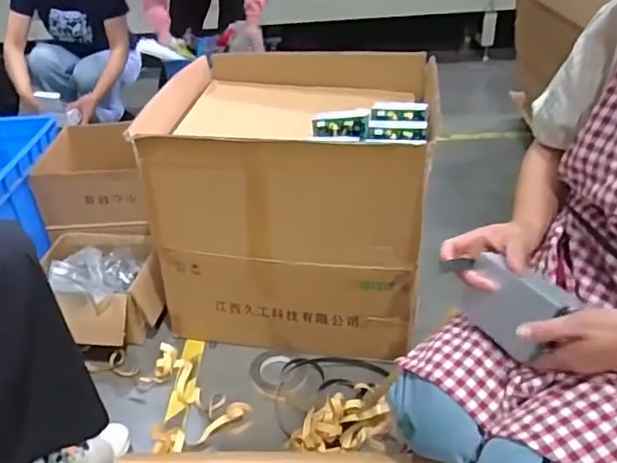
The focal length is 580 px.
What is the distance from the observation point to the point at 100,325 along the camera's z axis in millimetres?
1223

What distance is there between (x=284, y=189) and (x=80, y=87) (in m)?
1.42

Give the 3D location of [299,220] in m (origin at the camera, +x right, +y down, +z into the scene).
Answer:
(-0.023, -0.022, 1.125)

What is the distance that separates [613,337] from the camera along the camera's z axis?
588mm

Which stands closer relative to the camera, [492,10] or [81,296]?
[81,296]

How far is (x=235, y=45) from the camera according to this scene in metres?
1.87

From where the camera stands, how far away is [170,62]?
1879 millimetres

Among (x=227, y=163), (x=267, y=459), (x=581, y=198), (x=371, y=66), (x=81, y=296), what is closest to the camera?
(x=581, y=198)

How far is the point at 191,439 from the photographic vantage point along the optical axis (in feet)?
3.62

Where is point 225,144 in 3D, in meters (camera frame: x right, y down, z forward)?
(-0.159, -0.163, 1.069)

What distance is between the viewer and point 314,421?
107.6 centimetres

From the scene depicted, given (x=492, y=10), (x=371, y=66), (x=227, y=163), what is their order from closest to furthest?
(x=227, y=163), (x=371, y=66), (x=492, y=10)

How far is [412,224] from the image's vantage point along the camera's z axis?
3.472 ft

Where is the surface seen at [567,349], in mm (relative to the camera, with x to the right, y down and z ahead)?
(263, 122, 623)

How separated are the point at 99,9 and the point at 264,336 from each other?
5.054 ft

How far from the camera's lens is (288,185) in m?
1.10

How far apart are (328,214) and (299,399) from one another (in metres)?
0.39

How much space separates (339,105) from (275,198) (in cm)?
48.1

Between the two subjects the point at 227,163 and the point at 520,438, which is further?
the point at 227,163

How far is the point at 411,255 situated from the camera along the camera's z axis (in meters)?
1.09

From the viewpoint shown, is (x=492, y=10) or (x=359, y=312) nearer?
(x=359, y=312)

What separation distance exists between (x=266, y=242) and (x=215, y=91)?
0.54 meters

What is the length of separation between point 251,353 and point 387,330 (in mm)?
325
